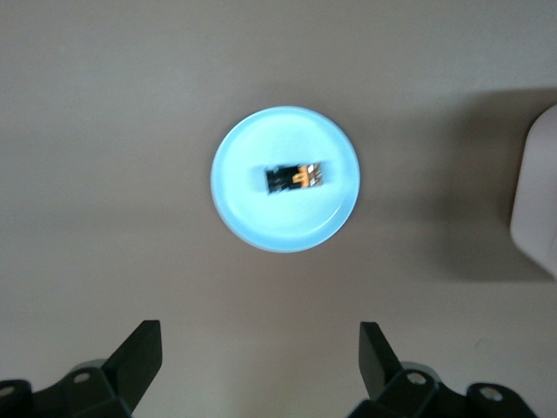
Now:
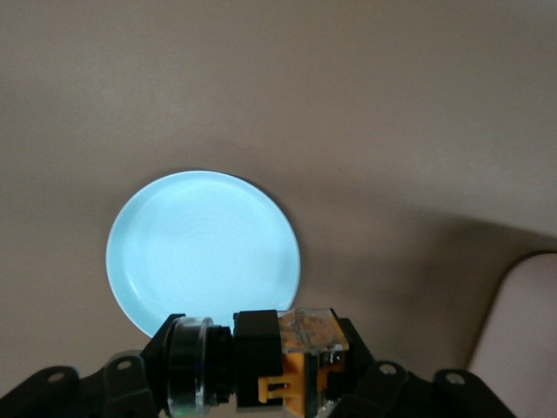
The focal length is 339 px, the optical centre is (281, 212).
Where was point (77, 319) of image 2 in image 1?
[198, 247]
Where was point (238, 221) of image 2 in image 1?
[297, 142]
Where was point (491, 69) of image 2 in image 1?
out of view
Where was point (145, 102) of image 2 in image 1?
[208, 69]
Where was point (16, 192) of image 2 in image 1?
[135, 164]
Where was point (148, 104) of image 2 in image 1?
[210, 71]
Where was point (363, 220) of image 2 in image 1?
[395, 116]
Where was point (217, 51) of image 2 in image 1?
[250, 13]
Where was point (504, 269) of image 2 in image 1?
[525, 126]
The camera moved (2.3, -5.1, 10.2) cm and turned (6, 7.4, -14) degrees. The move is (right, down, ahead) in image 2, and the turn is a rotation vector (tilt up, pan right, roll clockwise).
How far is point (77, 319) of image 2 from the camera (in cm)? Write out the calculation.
Same point in image 1: (198, 247)
Lens distortion: small
Corrected for the turn = (198, 247) rotated by (-6, -7.4, 14) degrees = (138, 257)
Shift in y = 257 − 319 = -62 px
Pixels from centre = 257 − 212 = 45 px
Depth = (focal length × move down − pixels from centre × move ahead) ÷ shift = (339 × (-5.1) − 45 × 10.2) ÷ (-62) = (-1728.9 − 459) ÷ (-62) = -2187.9 ÷ (-62) = 35.3 cm
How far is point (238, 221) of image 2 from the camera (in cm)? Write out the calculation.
Same point in image 1: (297, 142)
Lens distortion: small
Corrected for the turn = (297, 142) rotated by (-6, -7.4, 14) degrees = (266, 179)
Shift in y = 179 − 221 = -42 px
Pixels from centre = 179 − 212 = -33 px
Depth = (focal length × move down − pixels from centre × move ahead) ÷ shift = (339 × (-5.1) − (-33) × 10.2) ÷ (-42) = (-1728.9 − (-336.6)) ÷ (-42) = -1392.3 ÷ (-42) = 33.1 cm
